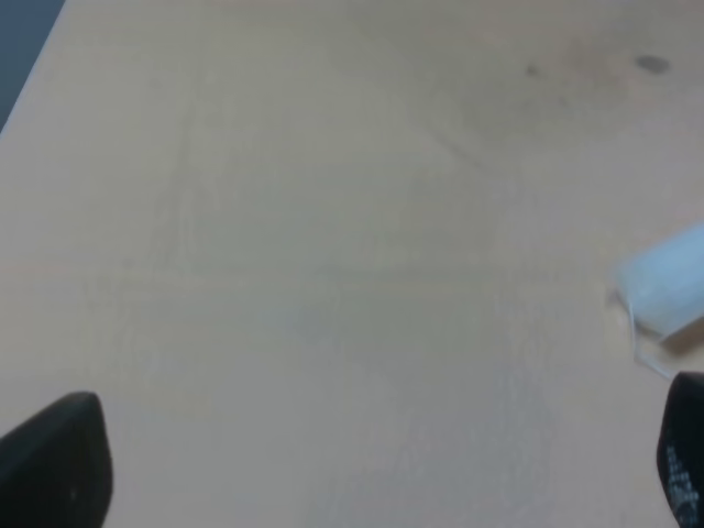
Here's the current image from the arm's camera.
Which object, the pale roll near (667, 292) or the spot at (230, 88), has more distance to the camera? the spot at (230, 88)
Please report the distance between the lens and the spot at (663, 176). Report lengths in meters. 0.448 m
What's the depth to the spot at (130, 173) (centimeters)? 44.0 cm
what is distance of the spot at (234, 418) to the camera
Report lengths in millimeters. 353 mm
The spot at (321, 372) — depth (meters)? 0.368 m
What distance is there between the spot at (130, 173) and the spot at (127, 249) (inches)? 2.4 in
